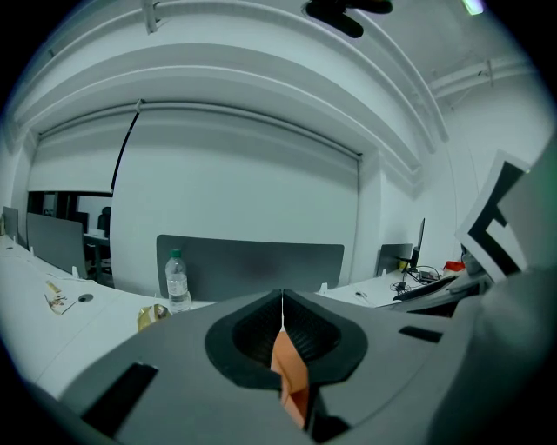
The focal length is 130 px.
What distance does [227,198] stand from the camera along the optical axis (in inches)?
27.82

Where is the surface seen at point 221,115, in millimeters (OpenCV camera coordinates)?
(-382, -710, 670)

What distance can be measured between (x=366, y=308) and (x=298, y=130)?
3.481 feet

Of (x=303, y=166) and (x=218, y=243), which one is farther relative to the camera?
(x=303, y=166)

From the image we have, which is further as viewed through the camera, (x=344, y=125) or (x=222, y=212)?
(x=344, y=125)

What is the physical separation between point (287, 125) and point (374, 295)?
1.20 metres

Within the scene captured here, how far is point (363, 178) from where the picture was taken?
3.426 feet

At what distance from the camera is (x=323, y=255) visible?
60.9 centimetres

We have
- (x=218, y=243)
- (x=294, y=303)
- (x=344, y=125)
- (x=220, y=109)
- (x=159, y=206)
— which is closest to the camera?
(x=294, y=303)

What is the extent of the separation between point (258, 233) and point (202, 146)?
0.62 m

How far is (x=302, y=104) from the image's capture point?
0.65 meters

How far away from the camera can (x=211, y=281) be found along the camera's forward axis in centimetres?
43.5

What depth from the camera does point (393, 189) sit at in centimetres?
103.7

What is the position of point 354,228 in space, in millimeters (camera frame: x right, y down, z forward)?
(652, 35, 1071)

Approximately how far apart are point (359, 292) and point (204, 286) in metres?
0.78

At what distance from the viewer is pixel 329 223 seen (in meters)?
0.96

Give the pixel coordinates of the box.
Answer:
(290, 369)

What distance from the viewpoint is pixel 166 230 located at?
1.936 ft
